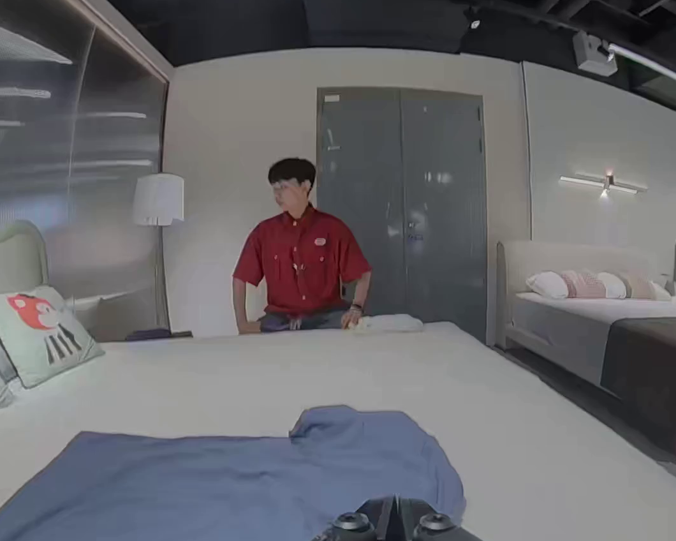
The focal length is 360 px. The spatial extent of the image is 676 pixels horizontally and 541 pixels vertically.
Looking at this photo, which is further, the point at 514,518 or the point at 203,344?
the point at 203,344

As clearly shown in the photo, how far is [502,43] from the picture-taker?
2935mm

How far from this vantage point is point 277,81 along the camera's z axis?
3027 millimetres

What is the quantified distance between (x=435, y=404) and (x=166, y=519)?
1.629 feet

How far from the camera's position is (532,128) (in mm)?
2931

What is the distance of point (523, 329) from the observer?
2468 mm

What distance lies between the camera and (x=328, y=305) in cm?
171.3

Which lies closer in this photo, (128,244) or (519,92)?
(128,244)

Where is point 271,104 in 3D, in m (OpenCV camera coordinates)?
(-0.610, -1.465, 3.029)

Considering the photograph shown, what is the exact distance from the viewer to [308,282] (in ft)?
5.558

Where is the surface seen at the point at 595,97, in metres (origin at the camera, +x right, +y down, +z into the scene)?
(2.485, -1.970, 2.889)

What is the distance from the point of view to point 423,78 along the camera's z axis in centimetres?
298.3

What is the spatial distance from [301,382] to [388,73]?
302.6 centimetres

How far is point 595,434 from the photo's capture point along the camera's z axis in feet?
1.419

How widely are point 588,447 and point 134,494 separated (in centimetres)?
65.4

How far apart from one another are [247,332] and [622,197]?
11.946ft

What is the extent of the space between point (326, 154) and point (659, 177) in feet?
11.518

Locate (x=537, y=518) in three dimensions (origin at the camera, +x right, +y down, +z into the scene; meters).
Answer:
(0.209, 0.259, 0.280)

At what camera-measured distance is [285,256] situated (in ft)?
5.600

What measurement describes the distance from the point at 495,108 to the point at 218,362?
123.78 inches

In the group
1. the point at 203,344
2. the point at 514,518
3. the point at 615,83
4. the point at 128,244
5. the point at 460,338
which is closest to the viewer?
the point at 514,518

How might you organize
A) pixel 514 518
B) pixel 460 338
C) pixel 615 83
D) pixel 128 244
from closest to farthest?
pixel 514 518 < pixel 460 338 < pixel 128 244 < pixel 615 83
